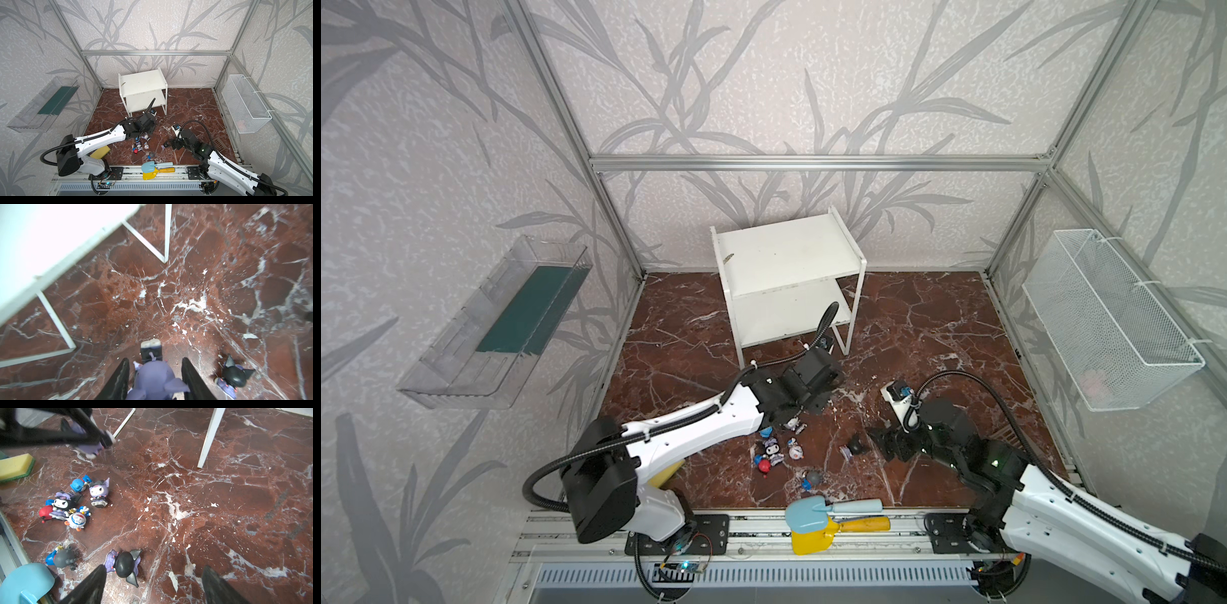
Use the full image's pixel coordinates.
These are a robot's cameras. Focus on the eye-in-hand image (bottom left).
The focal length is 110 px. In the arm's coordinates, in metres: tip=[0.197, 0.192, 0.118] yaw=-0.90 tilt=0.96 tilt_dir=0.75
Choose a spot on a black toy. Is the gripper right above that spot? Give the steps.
Black toy: at (125, 565)
Spot straight below the gripper: (158, 569)
Offset right in the image ≈ -0.052 m
Offset up in the image ≈ 0.005 m
Image right, in the arm's axes = (cos(yaw), sin(yaw)) = (cos(-0.90), sin(-0.90)) = (0.622, -0.783)
Image up, in the arm's axes = (-sin(yaw), cos(yaw)) = (0.783, 0.622)
Move = offset right × image right + offset up × image up = -0.052 × (0.622, -0.783) + 0.005 × (0.783, 0.622) = (-0.028, 0.044) m
Goal = tip + move = (0.197, 0.192) + (-0.028, 0.044) = (0.169, 0.236) m
Distance to move = √((-0.028)² + 0.044²) = 0.052 m
Lined up (within 0.02 m)? 0.052 ≥ 0.02, so no
